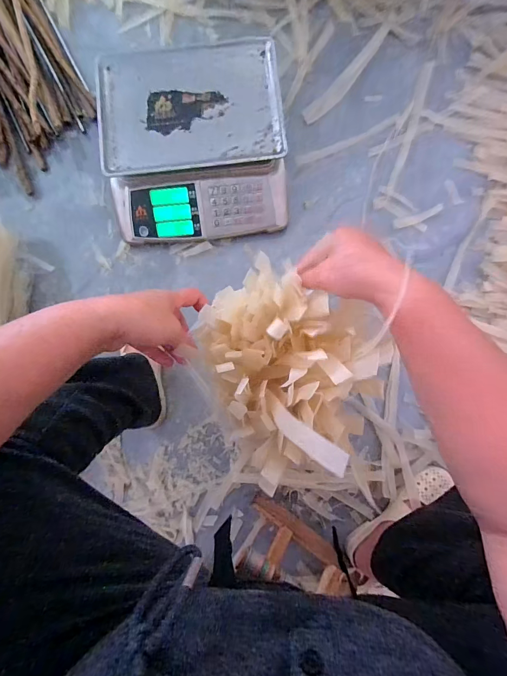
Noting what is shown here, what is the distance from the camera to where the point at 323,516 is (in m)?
0.638

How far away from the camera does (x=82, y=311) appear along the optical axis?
0.257 meters

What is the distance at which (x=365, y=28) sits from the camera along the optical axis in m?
0.732

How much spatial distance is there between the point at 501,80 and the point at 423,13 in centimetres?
23.6

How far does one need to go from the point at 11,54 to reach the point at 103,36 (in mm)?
194

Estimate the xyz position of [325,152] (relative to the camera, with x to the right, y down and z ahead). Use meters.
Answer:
(0.160, -0.409, 0.724)

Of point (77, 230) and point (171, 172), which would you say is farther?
point (77, 230)

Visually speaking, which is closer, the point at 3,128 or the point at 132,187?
the point at 132,187

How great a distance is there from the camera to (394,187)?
695 mm

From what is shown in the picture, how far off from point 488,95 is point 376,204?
344 millimetres

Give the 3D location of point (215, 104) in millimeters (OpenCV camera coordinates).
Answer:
(-72, -437, 614)

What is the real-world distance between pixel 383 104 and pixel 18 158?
0.802 meters

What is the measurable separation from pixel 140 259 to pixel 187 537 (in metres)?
0.565

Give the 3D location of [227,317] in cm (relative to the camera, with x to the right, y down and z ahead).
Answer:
(-2.8, -2.2, 35.0)

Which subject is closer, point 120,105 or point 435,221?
point 120,105

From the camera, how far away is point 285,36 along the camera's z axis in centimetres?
72.4

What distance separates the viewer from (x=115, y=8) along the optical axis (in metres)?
0.729

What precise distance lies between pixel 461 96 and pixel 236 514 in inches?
40.13

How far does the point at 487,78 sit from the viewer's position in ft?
2.295

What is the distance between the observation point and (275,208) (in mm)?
654

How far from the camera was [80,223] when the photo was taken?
28.01 inches
